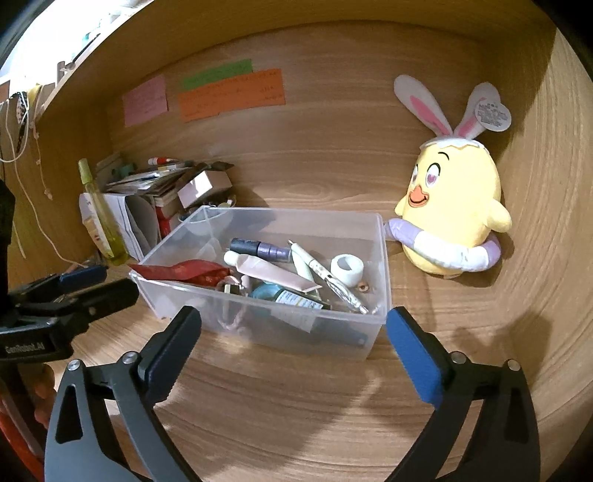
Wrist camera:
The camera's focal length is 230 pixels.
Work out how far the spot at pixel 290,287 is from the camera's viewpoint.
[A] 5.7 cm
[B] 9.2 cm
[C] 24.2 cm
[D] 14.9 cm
C

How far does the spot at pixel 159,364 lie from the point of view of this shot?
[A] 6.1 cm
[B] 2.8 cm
A

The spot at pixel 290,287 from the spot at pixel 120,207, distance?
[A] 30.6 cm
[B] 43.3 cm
A

